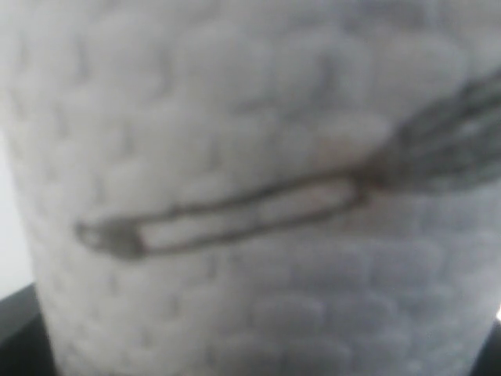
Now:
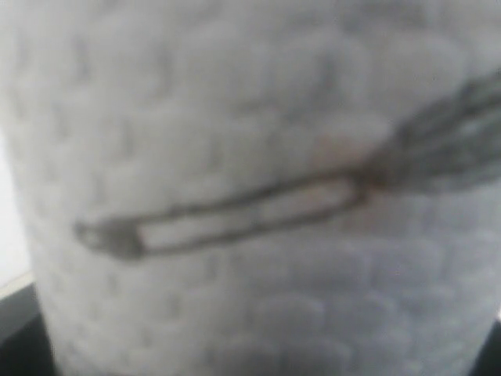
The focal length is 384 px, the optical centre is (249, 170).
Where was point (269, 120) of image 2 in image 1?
moved
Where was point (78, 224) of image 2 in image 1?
moved
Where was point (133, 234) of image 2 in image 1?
moved
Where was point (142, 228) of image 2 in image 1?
moved
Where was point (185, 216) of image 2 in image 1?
moved
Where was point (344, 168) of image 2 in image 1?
moved
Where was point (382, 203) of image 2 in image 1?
moved
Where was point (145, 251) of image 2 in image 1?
moved
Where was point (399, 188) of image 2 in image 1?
moved
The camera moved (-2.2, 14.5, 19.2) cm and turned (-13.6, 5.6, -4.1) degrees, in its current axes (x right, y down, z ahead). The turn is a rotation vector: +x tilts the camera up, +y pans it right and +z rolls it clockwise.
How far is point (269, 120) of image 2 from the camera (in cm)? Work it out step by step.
Match in image 1: it moved, so can't triangulate
Depth ≈ 4.6 cm
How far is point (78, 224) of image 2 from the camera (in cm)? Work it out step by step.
Match in image 1: it moved, so can't triangulate
Depth ≈ 5.3 cm
